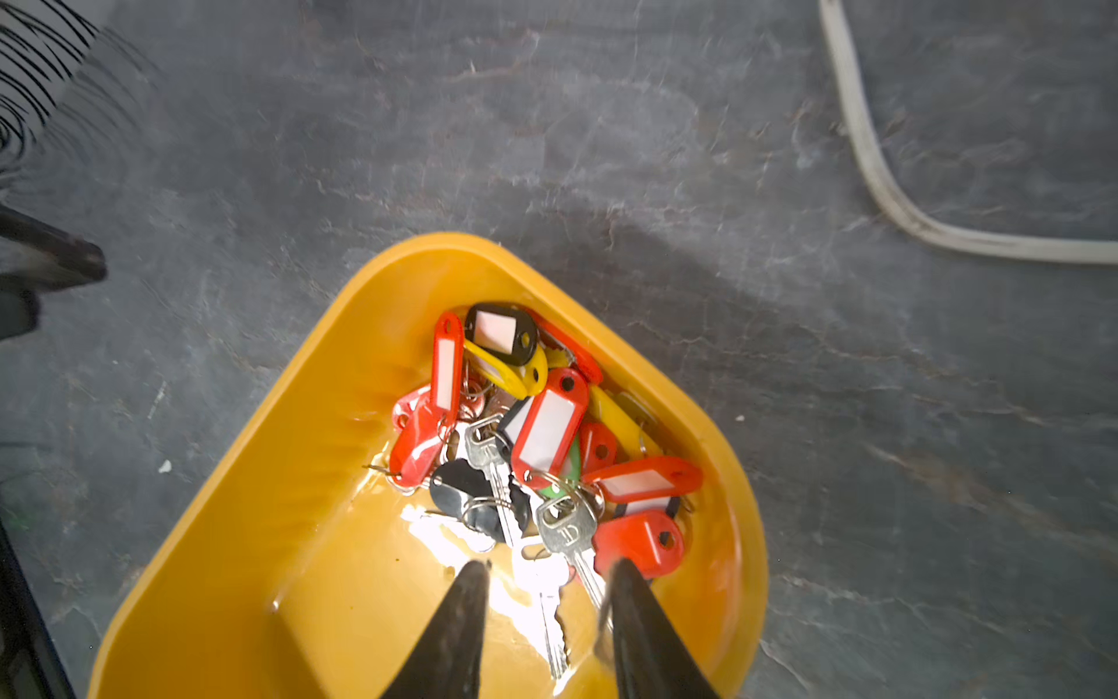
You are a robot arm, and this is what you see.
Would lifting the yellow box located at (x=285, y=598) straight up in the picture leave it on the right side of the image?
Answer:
No
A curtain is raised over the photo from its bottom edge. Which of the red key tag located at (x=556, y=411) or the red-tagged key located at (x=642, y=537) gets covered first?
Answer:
The red-tagged key
